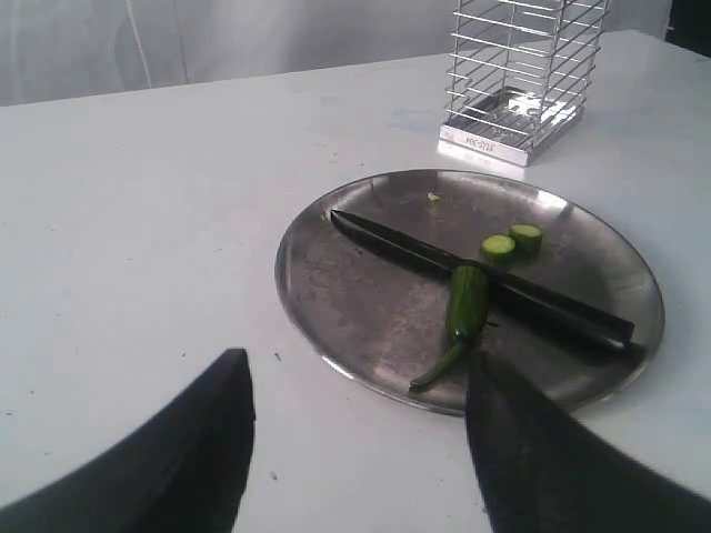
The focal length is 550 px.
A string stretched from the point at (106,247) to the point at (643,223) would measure 0.423 m.
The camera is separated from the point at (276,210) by 0.450 m.
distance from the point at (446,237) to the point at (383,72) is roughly 0.436 m
